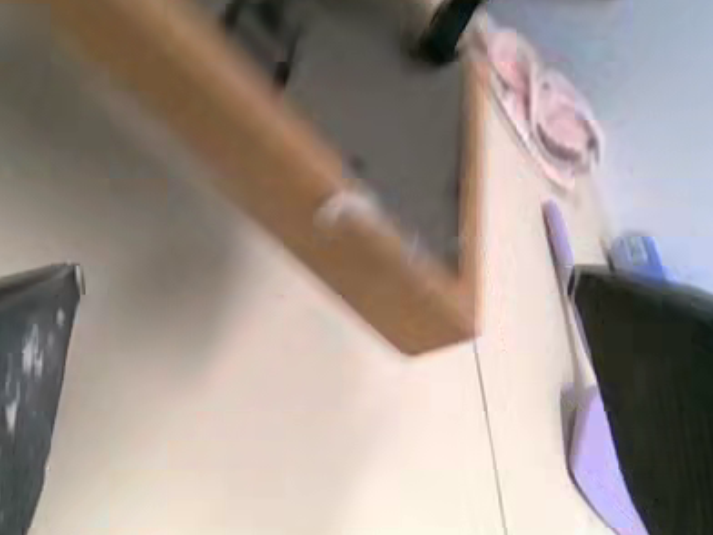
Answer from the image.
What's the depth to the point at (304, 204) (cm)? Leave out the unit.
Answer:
12.9
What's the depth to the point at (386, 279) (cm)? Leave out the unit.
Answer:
14.3
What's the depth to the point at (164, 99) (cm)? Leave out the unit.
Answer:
11.5
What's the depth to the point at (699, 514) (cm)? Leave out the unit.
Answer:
7.6
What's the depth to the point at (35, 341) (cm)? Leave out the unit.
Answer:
7.7
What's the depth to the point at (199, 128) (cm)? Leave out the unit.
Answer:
11.8
